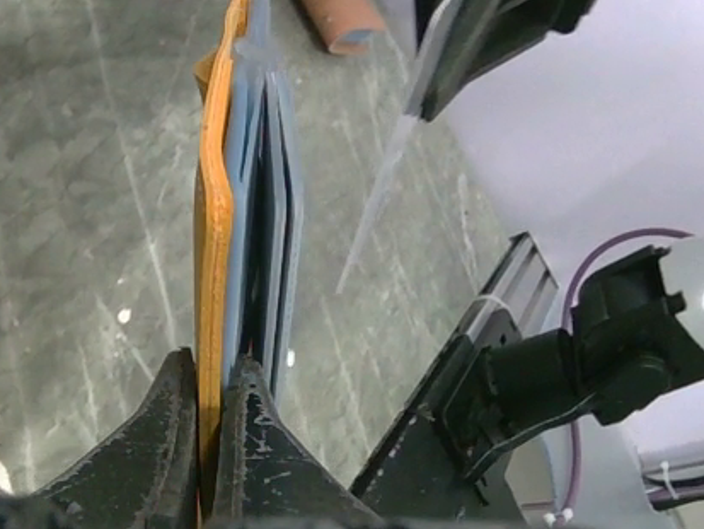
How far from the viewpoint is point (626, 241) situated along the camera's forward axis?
0.782 metres

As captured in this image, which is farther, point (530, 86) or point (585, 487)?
point (530, 86)

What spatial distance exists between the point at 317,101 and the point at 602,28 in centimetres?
33.6

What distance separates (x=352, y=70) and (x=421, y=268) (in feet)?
0.555

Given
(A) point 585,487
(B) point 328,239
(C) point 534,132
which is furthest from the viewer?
(C) point 534,132

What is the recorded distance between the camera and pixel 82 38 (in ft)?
1.108

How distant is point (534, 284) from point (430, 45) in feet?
1.863

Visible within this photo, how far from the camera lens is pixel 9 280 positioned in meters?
0.253

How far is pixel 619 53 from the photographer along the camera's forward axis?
721 mm

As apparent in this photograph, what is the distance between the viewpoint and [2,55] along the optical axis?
11.44 inches

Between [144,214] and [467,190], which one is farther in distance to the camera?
[467,190]

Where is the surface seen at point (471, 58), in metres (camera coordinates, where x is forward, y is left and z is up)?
(0.236, -0.036, 0.063)

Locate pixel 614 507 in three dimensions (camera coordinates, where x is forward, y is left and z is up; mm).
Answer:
(704, -237, -223)

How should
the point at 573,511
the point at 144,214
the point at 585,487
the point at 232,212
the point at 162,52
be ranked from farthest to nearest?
the point at 585,487 > the point at 573,511 > the point at 162,52 > the point at 144,214 > the point at 232,212

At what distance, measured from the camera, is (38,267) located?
26.6cm

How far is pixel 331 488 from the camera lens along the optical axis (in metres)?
0.082

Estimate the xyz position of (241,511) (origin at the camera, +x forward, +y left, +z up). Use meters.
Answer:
(0.074, 0.011, -0.025)

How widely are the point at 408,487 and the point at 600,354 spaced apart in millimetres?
156

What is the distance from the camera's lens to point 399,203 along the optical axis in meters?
0.569

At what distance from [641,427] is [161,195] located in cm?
67.8

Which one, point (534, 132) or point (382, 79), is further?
point (534, 132)

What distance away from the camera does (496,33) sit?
26.3 cm

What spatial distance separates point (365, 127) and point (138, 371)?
13.17 inches
